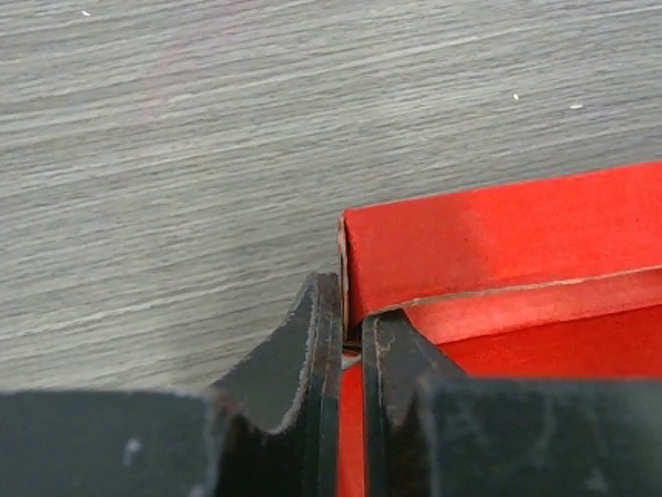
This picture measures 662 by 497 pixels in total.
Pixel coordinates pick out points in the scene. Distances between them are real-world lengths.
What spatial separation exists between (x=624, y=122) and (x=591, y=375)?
0.090 meters

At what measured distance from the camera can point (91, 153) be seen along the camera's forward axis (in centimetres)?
20.2

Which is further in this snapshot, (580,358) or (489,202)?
(580,358)

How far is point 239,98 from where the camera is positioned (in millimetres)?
206

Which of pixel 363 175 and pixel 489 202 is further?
pixel 363 175

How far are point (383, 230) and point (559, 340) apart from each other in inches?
3.60

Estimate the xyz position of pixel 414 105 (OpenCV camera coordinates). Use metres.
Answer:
(0.029, -0.049, 0.206)

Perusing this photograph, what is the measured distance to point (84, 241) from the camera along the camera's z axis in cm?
19.8

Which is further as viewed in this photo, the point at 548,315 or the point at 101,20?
the point at 101,20

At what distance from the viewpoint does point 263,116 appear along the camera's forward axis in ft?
0.671

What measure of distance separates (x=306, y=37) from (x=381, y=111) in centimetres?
3.8

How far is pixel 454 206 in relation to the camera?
0.391ft

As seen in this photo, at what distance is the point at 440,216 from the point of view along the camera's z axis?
0.388ft

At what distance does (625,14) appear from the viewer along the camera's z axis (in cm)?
21.2

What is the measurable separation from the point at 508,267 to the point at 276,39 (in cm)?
13.4

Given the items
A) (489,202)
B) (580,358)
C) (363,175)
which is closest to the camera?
(489,202)

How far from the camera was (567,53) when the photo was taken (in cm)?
20.9

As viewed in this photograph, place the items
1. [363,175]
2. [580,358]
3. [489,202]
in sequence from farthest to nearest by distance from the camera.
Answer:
[363,175], [580,358], [489,202]

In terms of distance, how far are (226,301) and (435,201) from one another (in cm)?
9.6

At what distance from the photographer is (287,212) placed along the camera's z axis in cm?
19.9

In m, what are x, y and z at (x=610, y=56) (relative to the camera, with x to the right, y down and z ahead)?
(0.101, -0.069, 0.209)

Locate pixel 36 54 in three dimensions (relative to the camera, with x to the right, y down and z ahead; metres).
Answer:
(-0.100, -0.066, 0.208)

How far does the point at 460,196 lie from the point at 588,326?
3.47 inches
